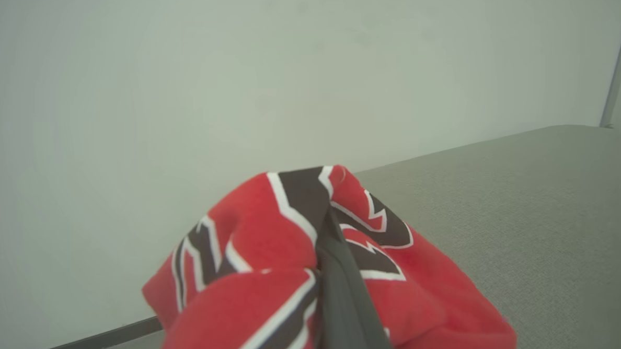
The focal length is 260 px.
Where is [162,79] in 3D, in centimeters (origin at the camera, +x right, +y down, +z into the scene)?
(-28.2, -18.1, 50.0)

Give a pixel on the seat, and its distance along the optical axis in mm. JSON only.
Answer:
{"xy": [531, 197], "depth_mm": 424}

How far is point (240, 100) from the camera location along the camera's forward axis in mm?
558

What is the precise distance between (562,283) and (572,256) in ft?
0.203

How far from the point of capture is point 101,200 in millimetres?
527

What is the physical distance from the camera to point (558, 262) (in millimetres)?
291

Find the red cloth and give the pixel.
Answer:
(276, 260)

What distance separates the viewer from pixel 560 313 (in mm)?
231

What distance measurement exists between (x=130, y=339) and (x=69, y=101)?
0.583 metres

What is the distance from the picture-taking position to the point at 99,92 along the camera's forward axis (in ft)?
1.547

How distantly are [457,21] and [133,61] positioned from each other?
747 millimetres

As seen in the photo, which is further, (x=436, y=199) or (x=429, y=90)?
(x=429, y=90)

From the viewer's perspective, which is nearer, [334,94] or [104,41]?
[104,41]

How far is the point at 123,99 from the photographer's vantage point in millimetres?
488

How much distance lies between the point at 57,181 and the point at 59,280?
242 mm

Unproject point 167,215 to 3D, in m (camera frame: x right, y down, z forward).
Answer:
(-0.330, 0.094, 0.582)

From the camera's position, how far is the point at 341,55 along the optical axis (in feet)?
1.937

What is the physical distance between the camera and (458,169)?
548mm

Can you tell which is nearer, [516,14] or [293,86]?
[293,86]
